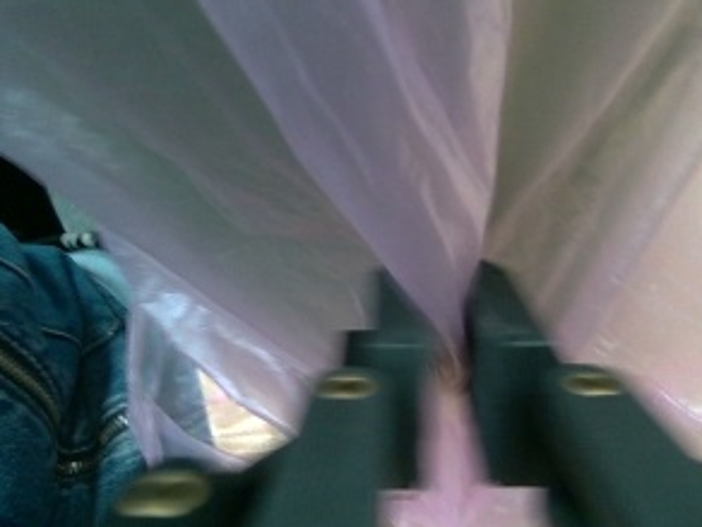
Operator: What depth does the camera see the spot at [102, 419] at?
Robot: 0.238 m.
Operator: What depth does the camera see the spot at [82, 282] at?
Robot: 0.302 m.
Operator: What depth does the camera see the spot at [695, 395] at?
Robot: 0.164 m.
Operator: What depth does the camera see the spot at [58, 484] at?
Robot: 0.217 m.
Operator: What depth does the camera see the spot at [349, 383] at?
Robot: 0.070 m.
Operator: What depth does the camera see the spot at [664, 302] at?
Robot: 0.171 m.
